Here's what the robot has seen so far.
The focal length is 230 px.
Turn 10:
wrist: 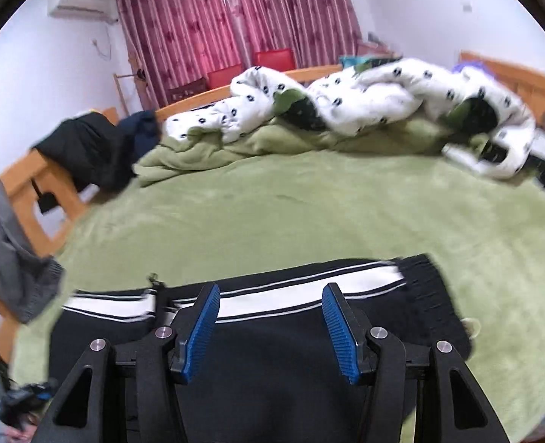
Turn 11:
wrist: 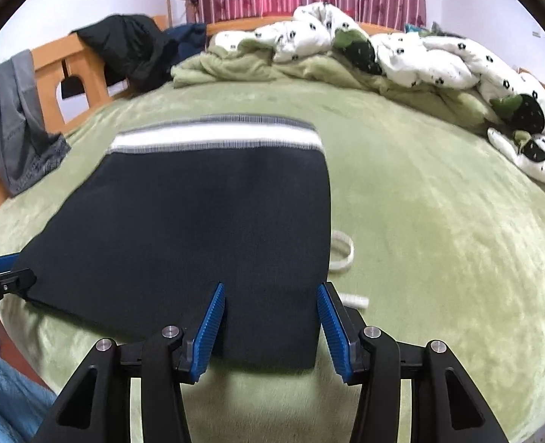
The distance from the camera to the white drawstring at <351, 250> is 0.182 metres.
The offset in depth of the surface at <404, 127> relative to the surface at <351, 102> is -0.090 metres.
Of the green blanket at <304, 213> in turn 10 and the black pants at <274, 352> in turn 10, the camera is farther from the green blanket.
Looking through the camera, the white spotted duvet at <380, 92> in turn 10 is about 0.511 metres away.
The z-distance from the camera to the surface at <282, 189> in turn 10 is 0.554 metres.
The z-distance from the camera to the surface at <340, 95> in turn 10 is 0.567 metres.
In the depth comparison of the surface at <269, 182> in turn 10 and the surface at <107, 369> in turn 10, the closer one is the surface at <107, 369> in turn 10.
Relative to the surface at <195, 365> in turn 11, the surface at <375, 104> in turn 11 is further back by 0.438 metres.
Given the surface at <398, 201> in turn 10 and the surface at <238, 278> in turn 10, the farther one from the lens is the surface at <398, 201> in turn 10.
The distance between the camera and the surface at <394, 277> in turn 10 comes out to 0.238 metres.
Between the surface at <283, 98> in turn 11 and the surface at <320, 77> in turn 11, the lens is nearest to the surface at <283, 98> in turn 11.
